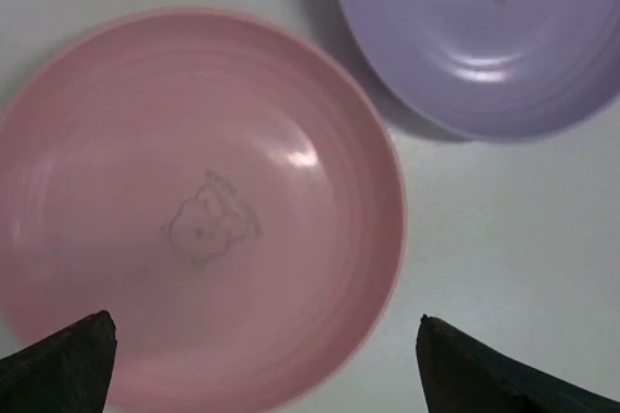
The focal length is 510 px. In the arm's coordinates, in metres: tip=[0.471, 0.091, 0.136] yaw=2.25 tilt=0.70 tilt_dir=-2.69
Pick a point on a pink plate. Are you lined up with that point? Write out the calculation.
Pink plate: pixel (191, 212)
Going straight down, the gripper lands at: (234, 258)
Gap right in the image ≈ -0.022 m
Gap up in the image ≈ 0.025 m
Image right, in the arm's axes = (cos(yaw), sin(yaw)) = (cos(2.25), sin(2.25)) = (-0.628, 0.778)
Image up, in the arm's axes = (-sin(yaw), cos(yaw)) = (-0.778, -0.628)
Move = gap right × image right + gap up × image up = -0.022 × (-0.628, 0.778) + 0.025 × (-0.778, -0.628) = (-0.006, -0.033) m
Target = tip + move = (0.471, 0.091) + (-0.006, -0.033) = (0.465, 0.058) m
Distance to move = √((-0.006)² + (-0.033)²) = 0.034 m
Lined up (within 0.02 m)? 0.034 ≥ 0.02, so no
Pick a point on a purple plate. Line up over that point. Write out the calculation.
Purple plate: pixel (507, 34)
Going straight down, the gripper lands at: (234, 258)
Gap right in the image ≈ 0.147 m
Gap up in the image ≈ 0.117 m
Image right, in the arm's axes = (cos(yaw), sin(yaw)) = (cos(2.25), sin(2.25)) = (-0.628, 0.778)
Image up, in the arm's axes = (-sin(yaw), cos(yaw)) = (-0.778, -0.628)
Move = gap right × image right + gap up × image up = 0.147 × (-0.628, 0.778) + 0.117 × (-0.778, -0.628) = (-0.183, 0.041) m
Target = tip + move = (0.471, 0.091) + (-0.183, 0.041) = (0.288, 0.132) m
Distance to move = √((-0.183)² + 0.041²) = 0.188 m
Lined up before moving (within 0.02 m)? 0.188 ≥ 0.02, so no
